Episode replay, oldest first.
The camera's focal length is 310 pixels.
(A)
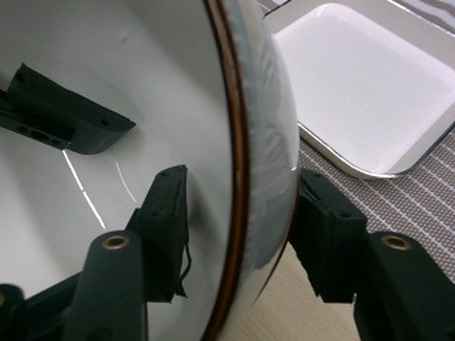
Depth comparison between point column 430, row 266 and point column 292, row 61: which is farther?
Point column 292, row 61.
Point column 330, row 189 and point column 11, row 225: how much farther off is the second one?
0.08 m.
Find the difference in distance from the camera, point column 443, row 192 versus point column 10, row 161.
0.04 m.
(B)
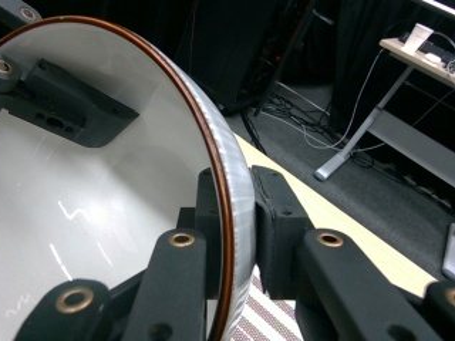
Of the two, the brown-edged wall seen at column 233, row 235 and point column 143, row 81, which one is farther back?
Point column 143, row 81.
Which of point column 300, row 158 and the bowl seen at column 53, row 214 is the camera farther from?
Point column 300, row 158.
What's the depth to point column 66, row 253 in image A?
0.17 m.
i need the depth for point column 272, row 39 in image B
1.79 m.
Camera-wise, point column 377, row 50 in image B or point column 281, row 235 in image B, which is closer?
Point column 281, row 235 in image B.
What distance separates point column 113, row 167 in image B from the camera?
0.15 m.
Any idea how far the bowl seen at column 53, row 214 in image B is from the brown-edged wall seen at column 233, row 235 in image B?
0.12 m.
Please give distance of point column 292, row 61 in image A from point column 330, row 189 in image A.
0.18 m.
